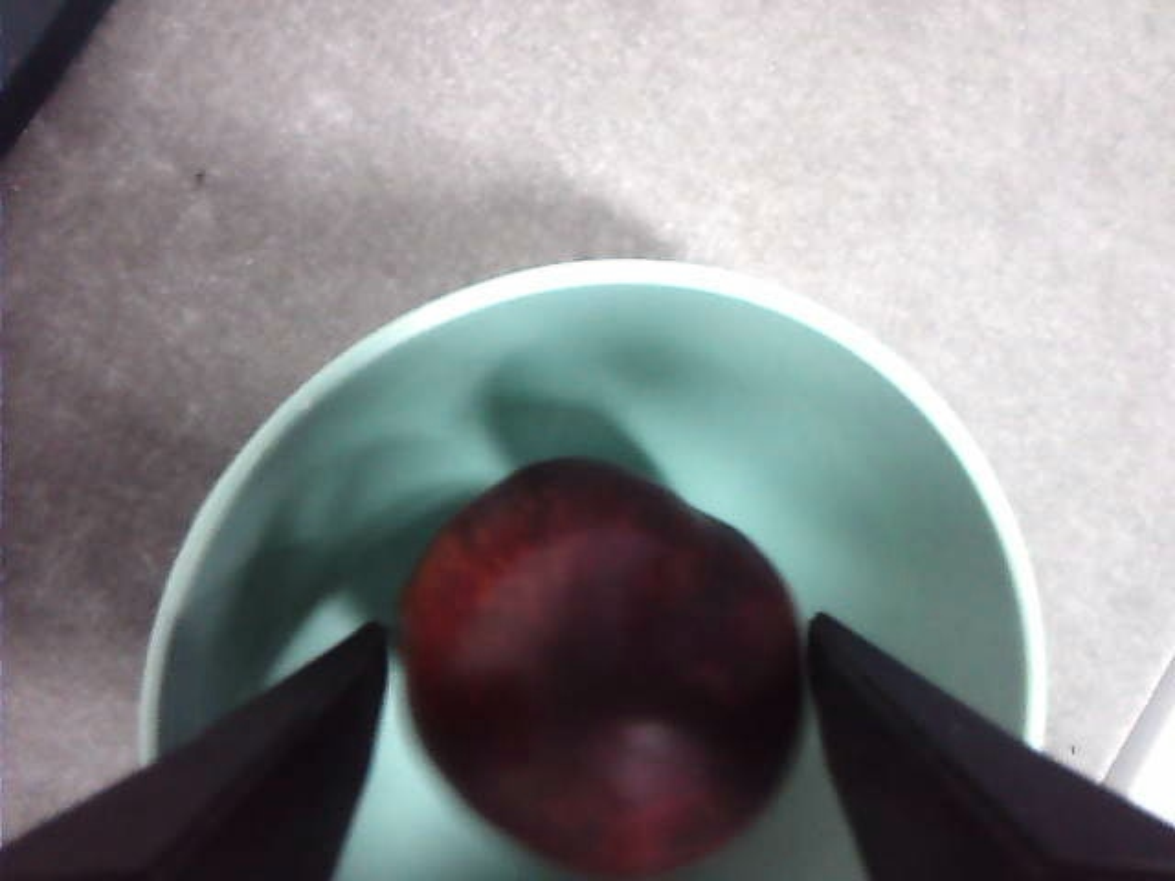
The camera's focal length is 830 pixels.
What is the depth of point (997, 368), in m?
0.18
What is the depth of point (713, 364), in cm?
13.0
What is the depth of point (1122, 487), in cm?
18.7
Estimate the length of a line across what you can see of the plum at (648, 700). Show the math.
Physical span: about 5.3 cm
Endpoints: (420, 561), (779, 780)
Span in the image = sqrt((779 - 420)^2 + (780 - 561)^2) = 421 px
